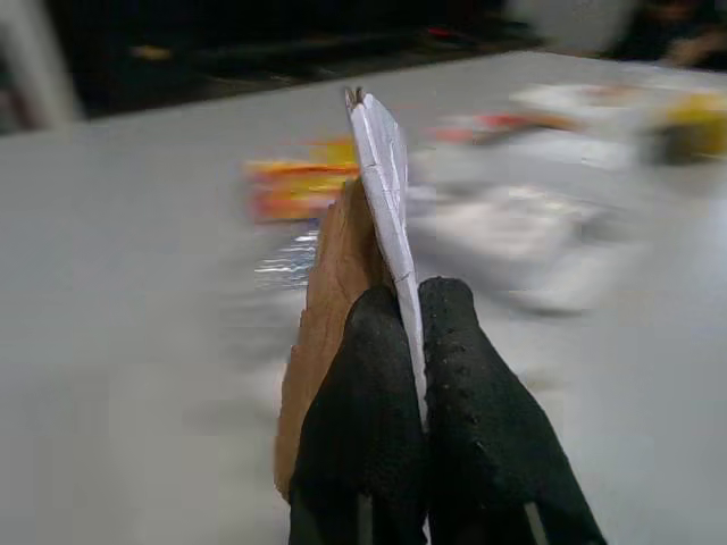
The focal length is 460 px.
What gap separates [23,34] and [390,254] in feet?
3.671

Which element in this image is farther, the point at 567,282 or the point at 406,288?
the point at 567,282

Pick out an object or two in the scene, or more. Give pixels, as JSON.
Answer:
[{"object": "wrapper", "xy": [381, 170]}]

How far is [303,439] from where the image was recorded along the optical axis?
0.061 meters

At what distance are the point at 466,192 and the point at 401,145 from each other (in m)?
0.264

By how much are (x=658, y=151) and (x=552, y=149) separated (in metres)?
0.134

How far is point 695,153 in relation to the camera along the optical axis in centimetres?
46.6

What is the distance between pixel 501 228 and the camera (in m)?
0.307

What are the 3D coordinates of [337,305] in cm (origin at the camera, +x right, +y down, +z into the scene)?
(-0.7, 0.7, 10.7)

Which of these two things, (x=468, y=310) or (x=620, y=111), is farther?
(x=620, y=111)

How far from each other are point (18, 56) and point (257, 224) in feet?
2.823

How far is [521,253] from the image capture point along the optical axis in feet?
0.954

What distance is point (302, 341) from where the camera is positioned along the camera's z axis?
0.112 meters

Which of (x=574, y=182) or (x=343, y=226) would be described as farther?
(x=574, y=182)

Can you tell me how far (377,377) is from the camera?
0.063m

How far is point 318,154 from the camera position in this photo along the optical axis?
0.408 m

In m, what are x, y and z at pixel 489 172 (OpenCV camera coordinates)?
(0.109, -0.090, 0.411)

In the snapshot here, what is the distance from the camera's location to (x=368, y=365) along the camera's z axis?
65mm
